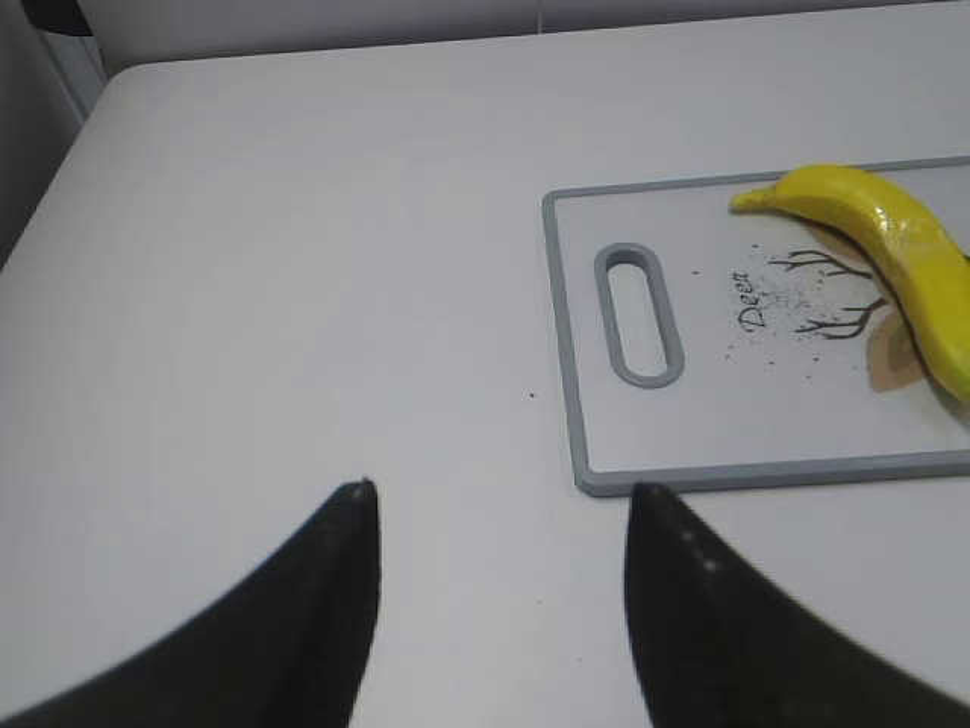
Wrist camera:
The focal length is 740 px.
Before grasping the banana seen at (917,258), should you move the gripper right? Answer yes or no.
Yes
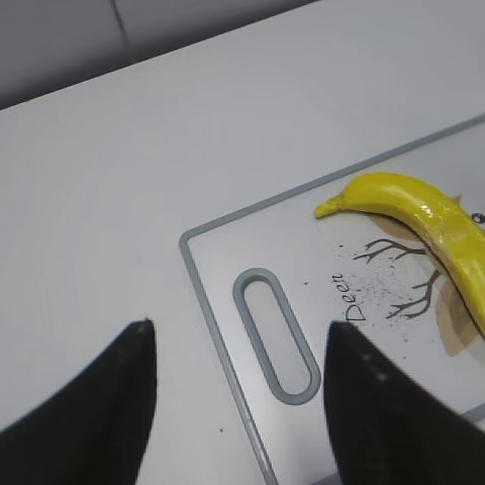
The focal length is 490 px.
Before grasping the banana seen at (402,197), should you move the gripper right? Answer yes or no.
Yes
